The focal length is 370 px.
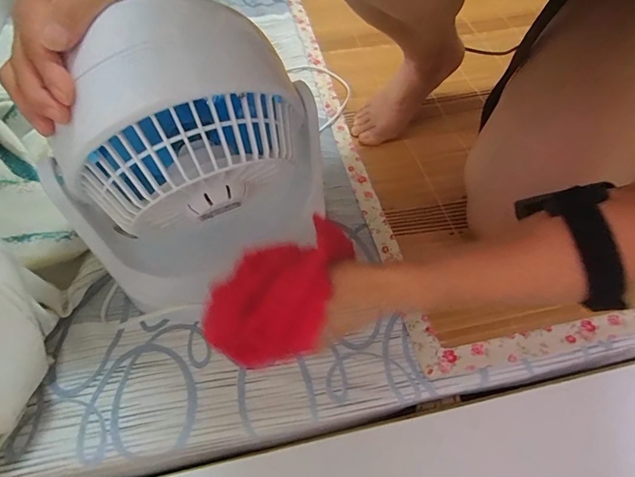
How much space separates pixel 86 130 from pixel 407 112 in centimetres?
45.5

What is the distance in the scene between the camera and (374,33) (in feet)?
2.462

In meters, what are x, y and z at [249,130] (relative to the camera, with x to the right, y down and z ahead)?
(-0.050, -0.080, 0.271)

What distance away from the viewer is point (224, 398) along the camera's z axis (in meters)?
0.357

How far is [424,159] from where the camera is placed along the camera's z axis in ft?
1.852

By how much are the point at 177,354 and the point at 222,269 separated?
102mm

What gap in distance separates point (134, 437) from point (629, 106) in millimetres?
545

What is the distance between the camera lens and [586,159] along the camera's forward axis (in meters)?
0.354

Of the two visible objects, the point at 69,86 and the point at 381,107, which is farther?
the point at 381,107

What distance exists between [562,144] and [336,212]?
263mm

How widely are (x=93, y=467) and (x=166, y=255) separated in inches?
8.07

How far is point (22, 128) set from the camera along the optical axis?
1.592 ft

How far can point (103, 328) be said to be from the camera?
0.398 meters

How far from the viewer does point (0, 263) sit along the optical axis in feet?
0.927

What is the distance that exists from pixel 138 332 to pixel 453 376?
0.333 meters

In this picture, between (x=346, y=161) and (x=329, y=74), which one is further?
(x=329, y=74)

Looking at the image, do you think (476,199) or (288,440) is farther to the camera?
(476,199)

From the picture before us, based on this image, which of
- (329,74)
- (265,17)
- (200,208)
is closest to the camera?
(200,208)

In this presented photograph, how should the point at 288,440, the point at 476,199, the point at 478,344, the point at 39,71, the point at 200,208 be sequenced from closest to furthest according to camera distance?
1. the point at 39,71
2. the point at 200,208
3. the point at 288,440
4. the point at 478,344
5. the point at 476,199

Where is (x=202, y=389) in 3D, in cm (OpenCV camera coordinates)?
(-11.3, 14.9, 36.2)

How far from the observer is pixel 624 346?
1.244ft

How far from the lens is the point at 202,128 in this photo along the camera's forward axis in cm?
25.3

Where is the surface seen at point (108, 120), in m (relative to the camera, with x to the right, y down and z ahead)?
(-0.134, -0.075, 0.235)
